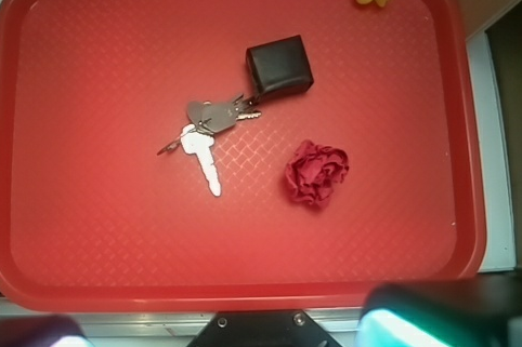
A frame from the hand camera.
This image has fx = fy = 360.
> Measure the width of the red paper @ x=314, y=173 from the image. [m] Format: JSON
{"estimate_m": 0.04}
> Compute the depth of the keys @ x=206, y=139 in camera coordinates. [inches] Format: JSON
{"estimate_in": 12}
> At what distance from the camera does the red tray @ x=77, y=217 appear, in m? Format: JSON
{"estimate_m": 0.29}
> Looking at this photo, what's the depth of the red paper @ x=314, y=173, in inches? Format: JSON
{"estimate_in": 10}
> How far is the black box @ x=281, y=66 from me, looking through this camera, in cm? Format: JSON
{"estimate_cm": 29}
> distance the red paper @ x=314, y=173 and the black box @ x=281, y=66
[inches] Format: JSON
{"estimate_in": 4}
